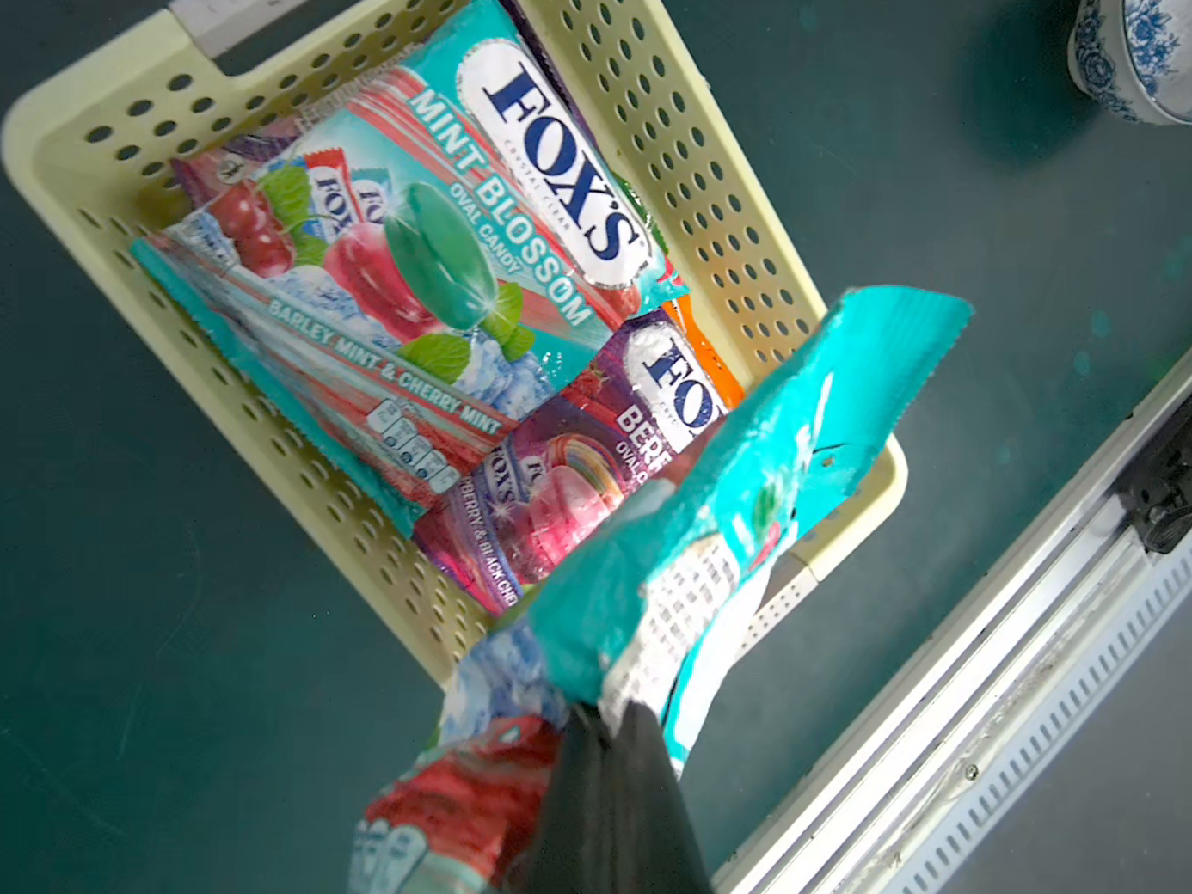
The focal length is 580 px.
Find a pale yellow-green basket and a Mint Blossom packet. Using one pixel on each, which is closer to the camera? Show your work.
Pale yellow-green basket: pixel (93, 116), depth ≈ 17.7 cm
Mint Blossom packet: pixel (477, 250), depth ≈ 22.2 cm
Comparison: 17.7 < 22.2
Closer to the camera: pale yellow-green basket
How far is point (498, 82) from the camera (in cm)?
21.4
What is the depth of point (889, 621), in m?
0.37
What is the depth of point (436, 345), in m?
0.22
